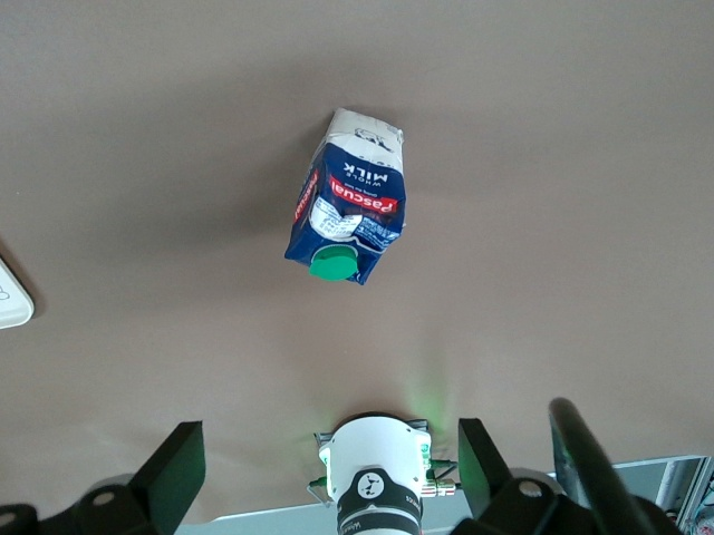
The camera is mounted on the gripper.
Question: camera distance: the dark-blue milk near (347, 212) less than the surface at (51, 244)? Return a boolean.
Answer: True

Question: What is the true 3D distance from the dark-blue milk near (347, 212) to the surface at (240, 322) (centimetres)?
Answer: 34.7 cm

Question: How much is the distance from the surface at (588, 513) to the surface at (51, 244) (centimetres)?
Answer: 60.2 cm

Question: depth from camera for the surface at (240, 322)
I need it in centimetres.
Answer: 58.7 cm

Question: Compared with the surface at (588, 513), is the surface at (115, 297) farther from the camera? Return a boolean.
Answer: True

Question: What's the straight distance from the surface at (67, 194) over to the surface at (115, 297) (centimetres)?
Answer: 14.3 cm

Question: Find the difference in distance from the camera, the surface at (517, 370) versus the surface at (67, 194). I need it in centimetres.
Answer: 16.5 cm

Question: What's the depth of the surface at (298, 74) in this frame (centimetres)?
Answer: 42.4 cm

